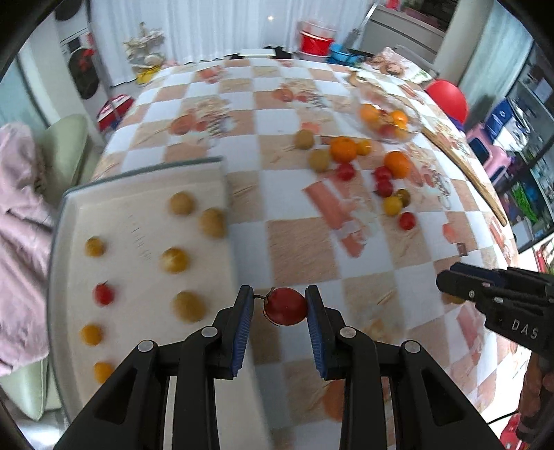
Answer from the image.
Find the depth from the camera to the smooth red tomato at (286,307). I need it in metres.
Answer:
The depth is 0.107 metres.
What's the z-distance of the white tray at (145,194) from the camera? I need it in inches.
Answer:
8.1 inches or so.
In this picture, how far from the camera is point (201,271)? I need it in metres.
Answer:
0.178 metres.
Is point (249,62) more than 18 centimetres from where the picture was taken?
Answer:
Yes
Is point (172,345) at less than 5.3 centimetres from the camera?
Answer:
No
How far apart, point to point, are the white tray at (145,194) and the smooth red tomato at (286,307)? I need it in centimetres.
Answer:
approx 19.8 centimetres
